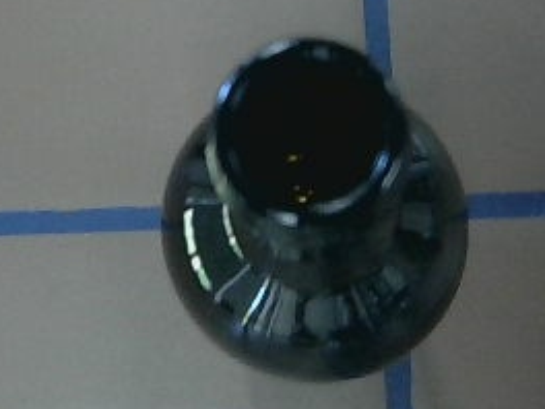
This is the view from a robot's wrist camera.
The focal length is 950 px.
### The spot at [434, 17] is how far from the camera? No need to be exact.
39 cm.

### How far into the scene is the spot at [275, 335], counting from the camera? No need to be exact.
22 cm.

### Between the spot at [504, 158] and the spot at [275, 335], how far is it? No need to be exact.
19 cm.

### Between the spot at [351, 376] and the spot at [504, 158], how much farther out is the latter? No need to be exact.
16 cm.

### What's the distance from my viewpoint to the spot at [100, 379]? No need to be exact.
38 cm.

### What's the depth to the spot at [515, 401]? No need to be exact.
37 cm.

